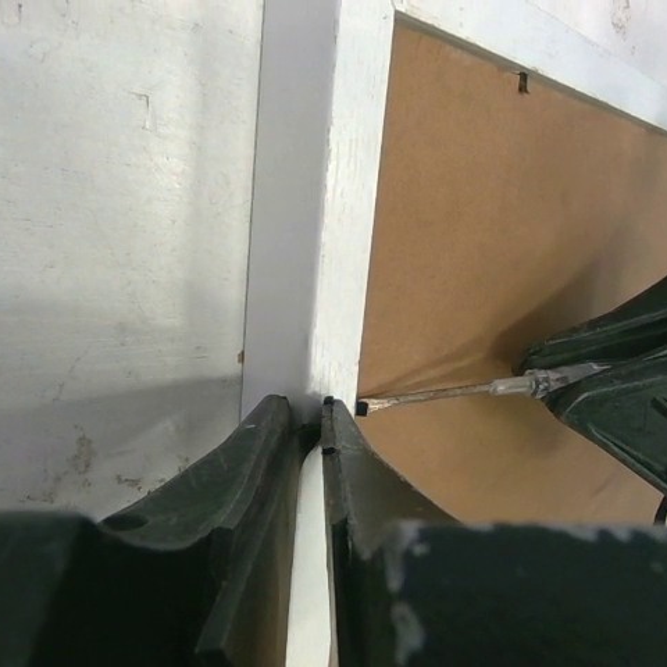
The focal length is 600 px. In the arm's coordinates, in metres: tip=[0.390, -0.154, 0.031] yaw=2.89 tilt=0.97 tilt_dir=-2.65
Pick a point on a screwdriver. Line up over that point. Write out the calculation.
Screwdriver: at (541, 381)
Spot straight below the gripper: (249, 386)
Offset right in the image ≈ 0.100 m
Offset up in the image ≈ -0.016 m
Image right, in the arm's axes = (cos(yaw), sin(yaw)) = (cos(2.89), sin(2.89)) = (-0.969, 0.249)
Image up, in the arm's axes = (-sin(yaw), cos(yaw)) = (-0.249, -0.969)
Move = offset right × image right + offset up × image up = 0.100 × (-0.969, 0.249) + (-0.016) × (-0.249, -0.969) = (-0.093, 0.040) m
Target = tip + move = (0.390, -0.154) + (-0.093, 0.040) = (0.297, -0.114) m
Length of the move = √((-0.093)² + 0.040²) = 0.101 m
Lined up before moving (within 0.02 m)? 0.101 ≥ 0.02, so no
